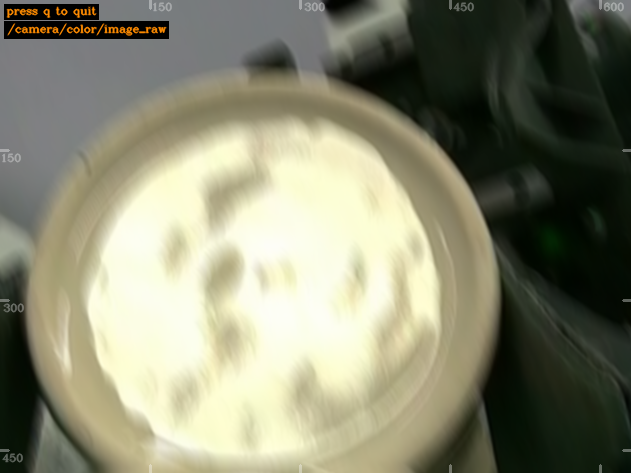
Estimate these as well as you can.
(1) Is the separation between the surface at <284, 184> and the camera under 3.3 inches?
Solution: nope
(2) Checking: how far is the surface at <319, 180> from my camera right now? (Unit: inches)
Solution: about 5.3 inches
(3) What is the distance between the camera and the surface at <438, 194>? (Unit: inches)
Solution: about 5.2 inches
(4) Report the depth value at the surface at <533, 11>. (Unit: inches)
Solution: about 11.4 inches
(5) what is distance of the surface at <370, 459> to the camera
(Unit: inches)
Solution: about 4.5 inches
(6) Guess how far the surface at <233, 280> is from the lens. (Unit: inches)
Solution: about 5.0 inches
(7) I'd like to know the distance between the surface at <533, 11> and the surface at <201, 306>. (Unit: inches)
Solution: about 8.4 inches
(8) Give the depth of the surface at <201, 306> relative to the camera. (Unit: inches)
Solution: about 4.9 inches
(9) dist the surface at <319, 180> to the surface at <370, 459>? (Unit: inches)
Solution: about 1.8 inches
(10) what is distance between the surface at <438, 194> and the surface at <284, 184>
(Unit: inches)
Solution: about 1.0 inches
